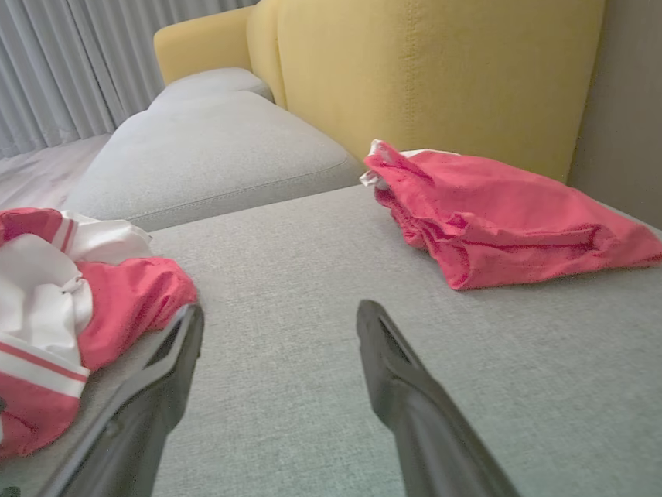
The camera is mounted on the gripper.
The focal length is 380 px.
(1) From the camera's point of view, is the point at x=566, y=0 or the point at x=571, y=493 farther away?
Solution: the point at x=566, y=0
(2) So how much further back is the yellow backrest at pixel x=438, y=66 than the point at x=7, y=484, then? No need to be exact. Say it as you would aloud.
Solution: forty-one centimetres
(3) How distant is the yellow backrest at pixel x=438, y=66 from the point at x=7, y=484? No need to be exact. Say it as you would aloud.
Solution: sixty-two centimetres
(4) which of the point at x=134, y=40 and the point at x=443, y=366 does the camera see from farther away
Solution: the point at x=134, y=40
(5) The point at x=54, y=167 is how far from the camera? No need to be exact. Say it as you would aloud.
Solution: two hundred forty-six centimetres
